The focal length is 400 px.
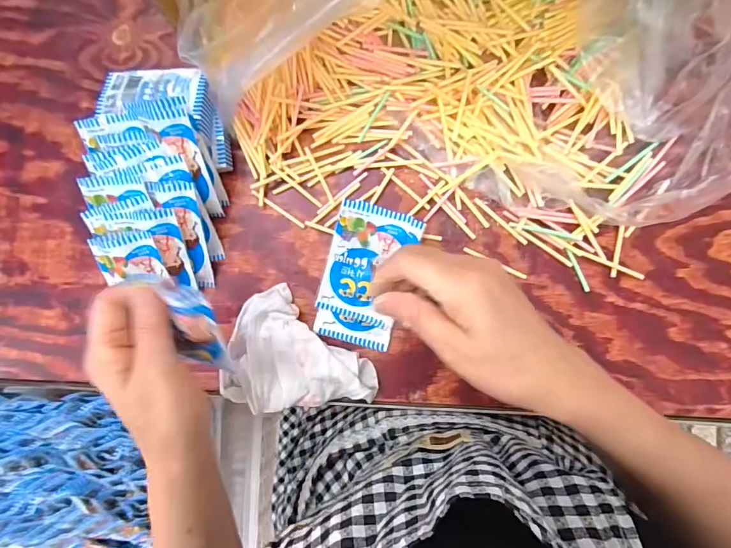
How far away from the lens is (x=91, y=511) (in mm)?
451

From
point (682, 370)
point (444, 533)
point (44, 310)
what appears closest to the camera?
point (444, 533)

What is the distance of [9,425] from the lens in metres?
0.458

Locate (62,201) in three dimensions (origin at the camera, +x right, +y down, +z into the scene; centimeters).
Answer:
(-31.8, -7.6, 42.4)

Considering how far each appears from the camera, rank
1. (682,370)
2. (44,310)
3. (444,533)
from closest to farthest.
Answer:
(444,533) → (682,370) → (44,310)

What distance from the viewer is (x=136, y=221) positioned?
0.359 m

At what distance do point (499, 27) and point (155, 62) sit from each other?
1.130 feet

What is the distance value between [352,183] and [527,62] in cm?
18.8

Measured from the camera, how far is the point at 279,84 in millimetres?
379

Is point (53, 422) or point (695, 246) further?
point (53, 422)

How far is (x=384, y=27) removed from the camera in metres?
0.385

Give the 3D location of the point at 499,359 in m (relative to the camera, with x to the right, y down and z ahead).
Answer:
(0.075, 0.048, 0.225)

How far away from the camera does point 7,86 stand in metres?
0.438

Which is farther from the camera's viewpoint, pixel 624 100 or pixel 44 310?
pixel 44 310

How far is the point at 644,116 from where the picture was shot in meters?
0.342

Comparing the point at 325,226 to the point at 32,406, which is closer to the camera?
the point at 325,226

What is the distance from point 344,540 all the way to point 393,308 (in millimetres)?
129

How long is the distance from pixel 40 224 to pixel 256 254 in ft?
0.769

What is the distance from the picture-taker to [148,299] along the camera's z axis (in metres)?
0.267

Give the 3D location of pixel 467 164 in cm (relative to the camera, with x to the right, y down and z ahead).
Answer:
(9.5, -10.2, 37.6)

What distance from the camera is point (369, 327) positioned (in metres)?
0.376

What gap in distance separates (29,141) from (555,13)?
53.4 centimetres

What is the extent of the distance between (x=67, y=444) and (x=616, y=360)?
22.58 inches
